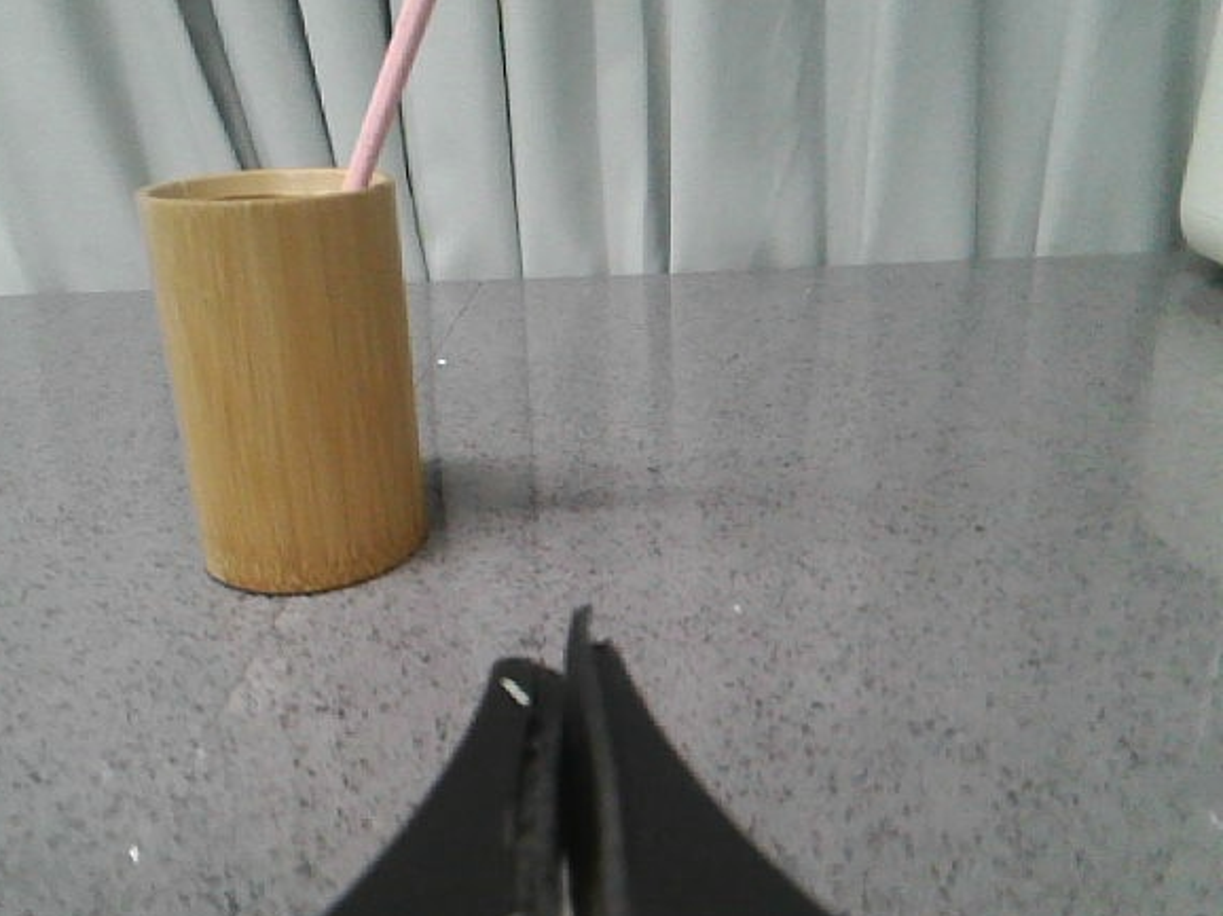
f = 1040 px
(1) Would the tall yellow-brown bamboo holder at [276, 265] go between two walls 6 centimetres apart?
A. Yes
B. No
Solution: B
